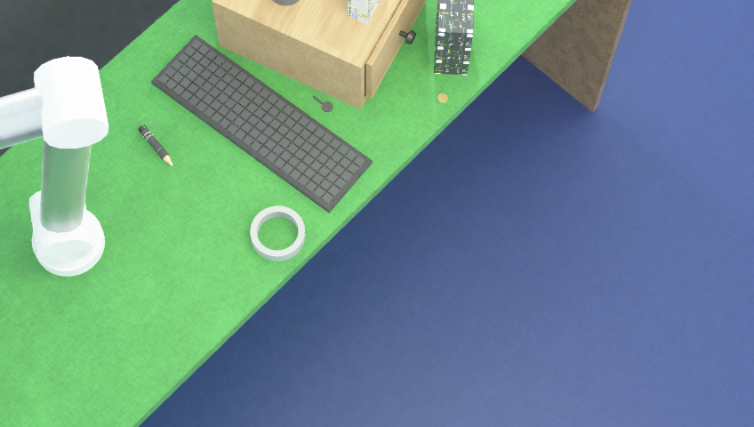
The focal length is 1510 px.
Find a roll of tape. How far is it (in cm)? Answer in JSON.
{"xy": [272, 213], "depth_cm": 276.6}
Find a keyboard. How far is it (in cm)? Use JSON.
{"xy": [262, 123], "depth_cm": 283.8}
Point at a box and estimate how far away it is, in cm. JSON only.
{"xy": [453, 36], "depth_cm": 276.5}
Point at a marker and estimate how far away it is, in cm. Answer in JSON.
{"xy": [155, 144], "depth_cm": 282.0}
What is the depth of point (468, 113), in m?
3.783
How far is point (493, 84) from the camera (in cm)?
381.5
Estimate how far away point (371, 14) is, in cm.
274.7
